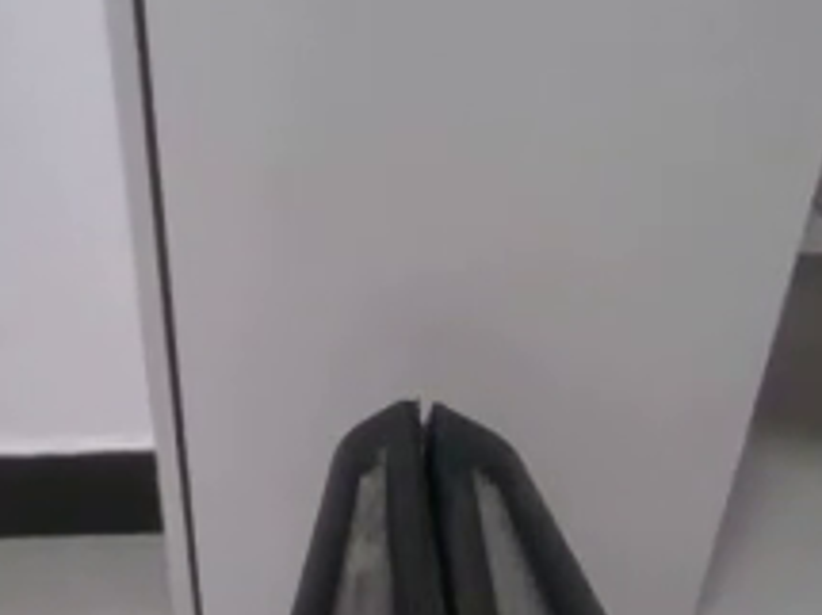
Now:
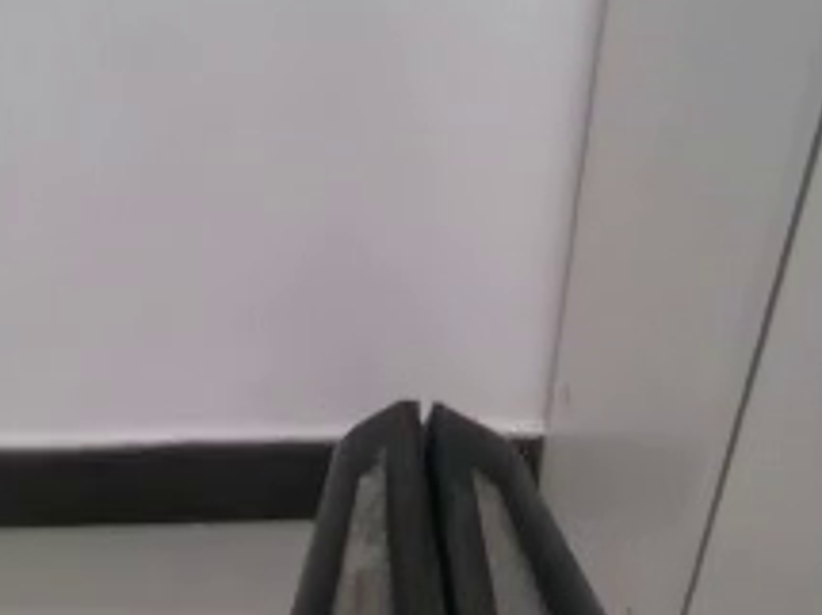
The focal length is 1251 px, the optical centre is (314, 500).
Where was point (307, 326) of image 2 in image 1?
out of view
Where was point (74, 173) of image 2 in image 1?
out of view
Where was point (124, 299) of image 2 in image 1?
out of view
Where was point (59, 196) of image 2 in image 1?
out of view
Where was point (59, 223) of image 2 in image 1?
out of view
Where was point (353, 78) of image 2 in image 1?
out of view
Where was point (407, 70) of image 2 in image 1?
out of view
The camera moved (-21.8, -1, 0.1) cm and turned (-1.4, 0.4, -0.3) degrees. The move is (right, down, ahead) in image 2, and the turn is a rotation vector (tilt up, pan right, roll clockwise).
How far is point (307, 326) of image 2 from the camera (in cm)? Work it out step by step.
Match in image 1: out of view, so can't triangulate
Depth ≈ 70.4 cm
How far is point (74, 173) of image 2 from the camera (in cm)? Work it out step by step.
Match in image 1: out of view, so can't triangulate
Depth ≈ 63.7 cm
